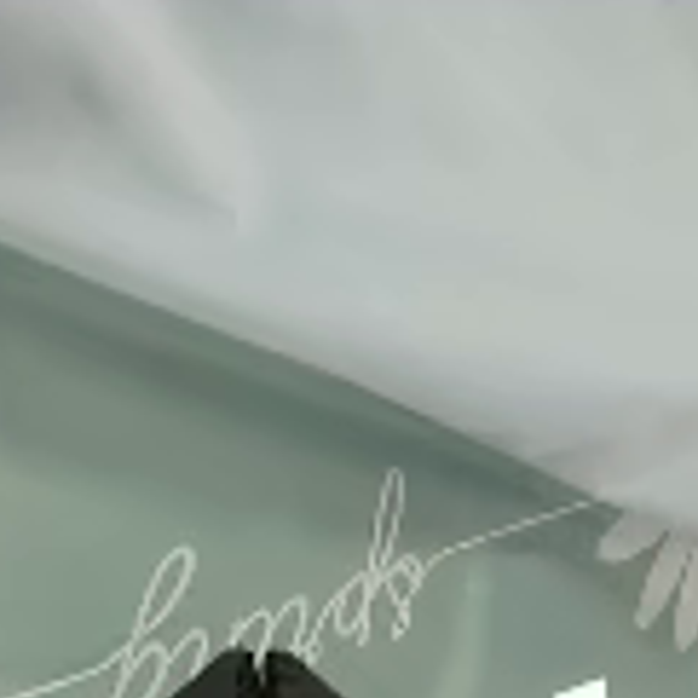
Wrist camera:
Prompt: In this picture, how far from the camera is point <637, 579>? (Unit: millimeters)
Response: Approximately 406 millimeters

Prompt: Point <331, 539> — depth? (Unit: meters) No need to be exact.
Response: Approximately 0.34 meters

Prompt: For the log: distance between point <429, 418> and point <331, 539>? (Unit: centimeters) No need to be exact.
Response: Approximately 4 centimeters

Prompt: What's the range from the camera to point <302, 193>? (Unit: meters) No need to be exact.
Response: Approximately 0.33 meters

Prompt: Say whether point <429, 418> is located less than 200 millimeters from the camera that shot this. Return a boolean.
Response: False

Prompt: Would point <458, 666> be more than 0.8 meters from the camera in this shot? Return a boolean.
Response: False

